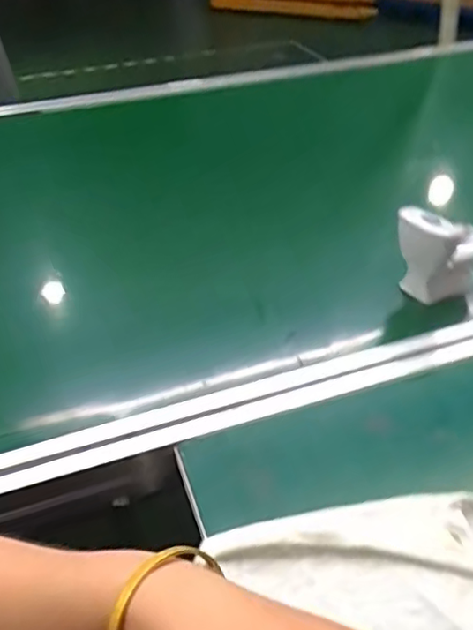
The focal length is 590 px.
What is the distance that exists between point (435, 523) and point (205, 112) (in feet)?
3.010

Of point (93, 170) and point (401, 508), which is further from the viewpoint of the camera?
point (93, 170)

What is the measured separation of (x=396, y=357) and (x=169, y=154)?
764 millimetres

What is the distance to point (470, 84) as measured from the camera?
4.358 feet

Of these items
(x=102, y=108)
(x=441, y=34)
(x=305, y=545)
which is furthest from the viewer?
(x=441, y=34)

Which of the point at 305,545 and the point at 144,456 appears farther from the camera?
the point at 144,456

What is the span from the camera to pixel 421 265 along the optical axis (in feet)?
2.000

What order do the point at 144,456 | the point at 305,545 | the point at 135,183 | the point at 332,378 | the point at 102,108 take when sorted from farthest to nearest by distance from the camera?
1. the point at 135,183
2. the point at 102,108
3. the point at 332,378
4. the point at 144,456
5. the point at 305,545

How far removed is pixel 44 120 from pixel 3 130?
0.070 m

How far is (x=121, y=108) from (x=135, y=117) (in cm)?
3.2

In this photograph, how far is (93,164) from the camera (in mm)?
1106

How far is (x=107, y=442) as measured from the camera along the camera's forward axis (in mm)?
497

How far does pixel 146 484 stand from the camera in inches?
19.84

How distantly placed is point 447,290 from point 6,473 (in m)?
0.461

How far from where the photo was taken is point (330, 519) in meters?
0.428

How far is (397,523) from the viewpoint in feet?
1.398

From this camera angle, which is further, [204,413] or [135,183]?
[135,183]

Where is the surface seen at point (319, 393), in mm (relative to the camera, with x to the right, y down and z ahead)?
(75, 71, 533)

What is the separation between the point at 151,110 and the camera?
1.113 metres

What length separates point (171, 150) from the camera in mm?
1170

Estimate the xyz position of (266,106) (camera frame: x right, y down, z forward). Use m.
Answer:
(0.059, -0.412, 1.167)

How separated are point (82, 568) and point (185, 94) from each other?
3.294 feet

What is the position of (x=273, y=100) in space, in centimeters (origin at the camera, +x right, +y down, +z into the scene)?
(7.2, -42.4, 116.6)
